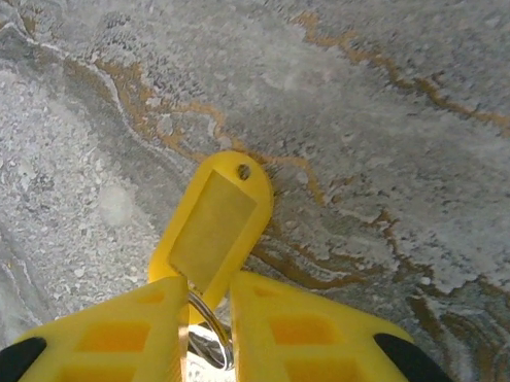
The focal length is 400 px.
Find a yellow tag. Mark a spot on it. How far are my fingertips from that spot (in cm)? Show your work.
Where the fingertips would meet: at (208, 292), depth ≈ 9.3 cm
Yellow tag: at (213, 222), depth ≈ 10.1 cm
Ahead = object depth - fingertip depth = 10.1 - 9.3 = 0.8 cm
Right of the fingertips ≈ 0.1 cm
Down from the fingertips ≈ -1.5 cm
Distance = sqrt(ahead^2 + right^2 + down^2) = sqrt(0.8^2 + 0.1^2 + (-1.5)^2) = 1.7 cm
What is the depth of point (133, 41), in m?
0.107
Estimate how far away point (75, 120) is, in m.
0.118
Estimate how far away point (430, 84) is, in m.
0.080
